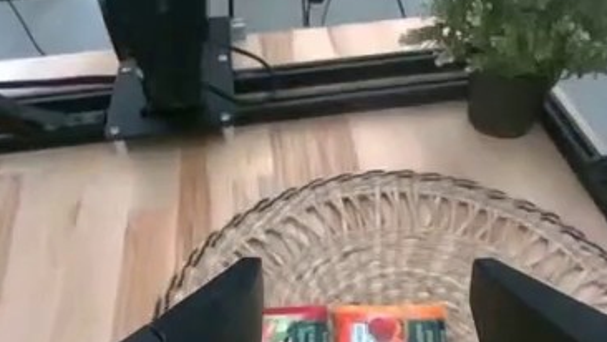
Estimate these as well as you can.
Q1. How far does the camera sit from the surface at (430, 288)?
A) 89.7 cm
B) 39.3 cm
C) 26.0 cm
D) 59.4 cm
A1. B) 39.3 cm

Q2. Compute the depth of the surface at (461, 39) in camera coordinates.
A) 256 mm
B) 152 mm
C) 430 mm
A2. C) 430 mm

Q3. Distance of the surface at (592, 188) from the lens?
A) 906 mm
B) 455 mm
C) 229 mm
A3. B) 455 mm

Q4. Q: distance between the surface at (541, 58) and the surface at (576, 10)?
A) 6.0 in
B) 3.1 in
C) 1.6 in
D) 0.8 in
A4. C) 1.6 in

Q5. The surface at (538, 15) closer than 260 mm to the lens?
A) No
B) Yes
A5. A) No

